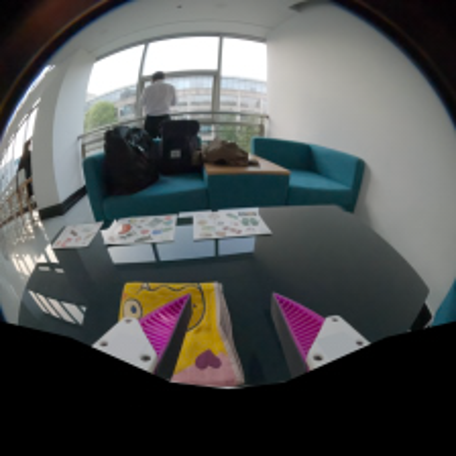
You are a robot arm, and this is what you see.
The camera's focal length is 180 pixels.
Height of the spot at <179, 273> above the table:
0.000 m
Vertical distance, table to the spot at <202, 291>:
0.030 m
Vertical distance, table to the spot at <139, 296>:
0.028 m
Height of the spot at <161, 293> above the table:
0.030 m
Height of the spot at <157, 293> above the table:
0.031 m
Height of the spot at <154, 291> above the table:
0.031 m
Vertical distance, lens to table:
0.256 m
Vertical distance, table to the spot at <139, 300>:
0.027 m
